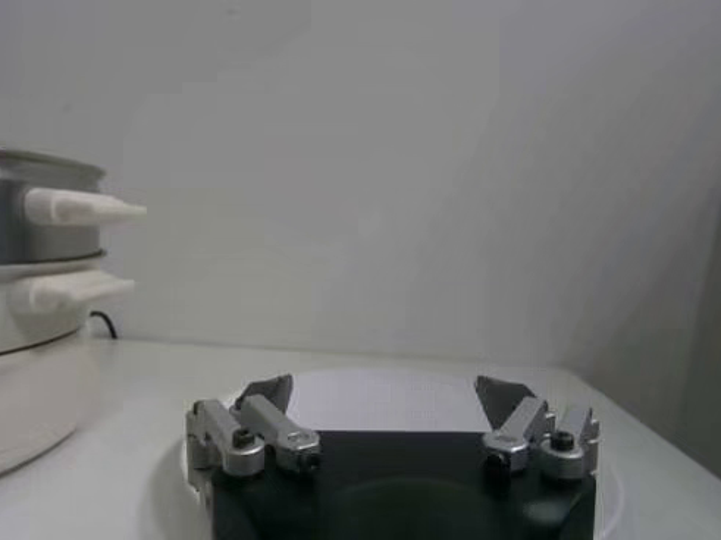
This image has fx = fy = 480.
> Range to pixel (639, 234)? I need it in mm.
Roughly 670 mm.
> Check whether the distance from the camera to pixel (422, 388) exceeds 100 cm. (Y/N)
N
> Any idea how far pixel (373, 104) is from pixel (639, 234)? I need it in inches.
About 16.3 in, straight-line.
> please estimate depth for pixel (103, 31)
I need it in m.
0.650 m from the camera.
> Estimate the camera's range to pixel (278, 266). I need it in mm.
I'd say 684 mm.
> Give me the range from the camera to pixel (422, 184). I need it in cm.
Around 66.7 cm.
